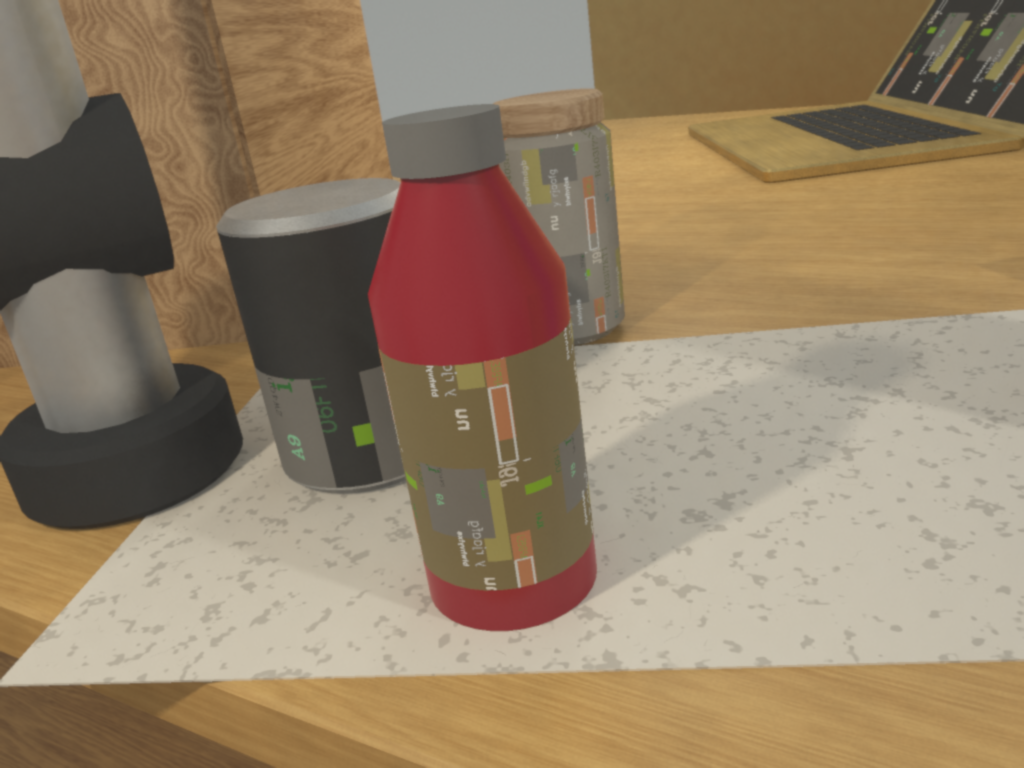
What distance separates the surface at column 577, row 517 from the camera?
Roughly 0.242 m.
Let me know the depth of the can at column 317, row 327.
Roughly 0.297 m.
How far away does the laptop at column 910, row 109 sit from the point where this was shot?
Roughly 0.915 m.
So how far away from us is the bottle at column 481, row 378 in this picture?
Roughly 0.212 m.
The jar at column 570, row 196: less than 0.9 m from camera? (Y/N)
Y.
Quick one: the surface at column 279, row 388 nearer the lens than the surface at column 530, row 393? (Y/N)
N.
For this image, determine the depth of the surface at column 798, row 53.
Roughly 4.062 m.
